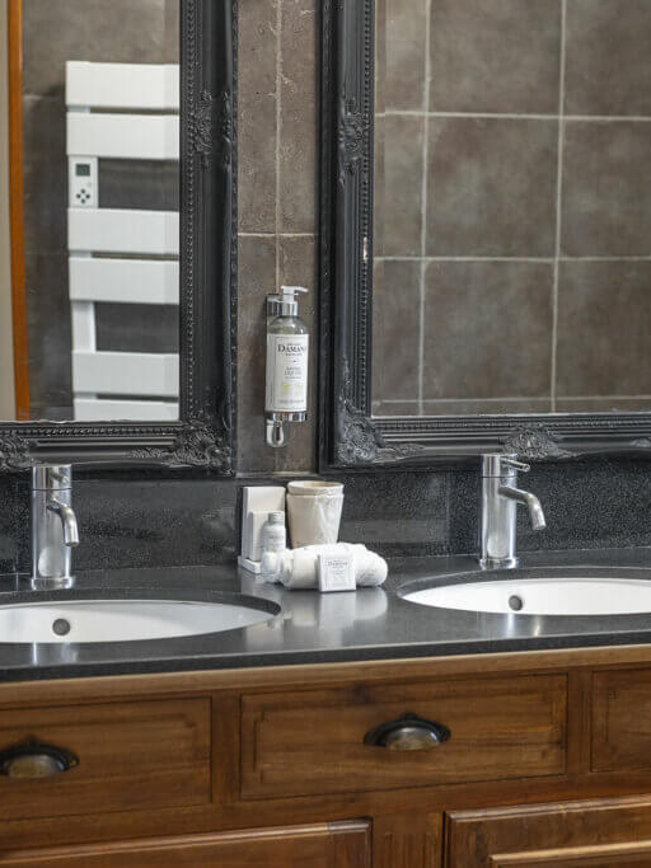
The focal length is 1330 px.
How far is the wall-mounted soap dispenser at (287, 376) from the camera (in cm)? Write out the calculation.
Endpoints: (286, 285), (284, 446)
Actual span ~ 24.2 cm
Apparent span = sqrt((286 - 284)**2 + (446 - 285)**2) = 161 px
Depth = focal length * actual span / apparent span = 1330 * 24.2 / 161 = 199.9 cm
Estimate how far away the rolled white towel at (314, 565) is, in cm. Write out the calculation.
Endpoints: (261, 574), (386, 562)
Actual span ~ 17.8 cm
Apparent span = sqrt((386 - 261)**2 + (574 - 562)**2) = 126 px
Depth = focal length * actual span / apparent span = 1330 * 17.8 / 126 = 187.9 cm
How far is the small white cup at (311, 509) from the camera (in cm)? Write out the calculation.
Endpoints: (314, 480), (314, 545)
Actual span ~ 9.8 cm
Apparent span = 545 - 480 = 65 px
Depth = focal length * actual span / apparent span = 1330 * 9.8 / 65 = 200.5 cm
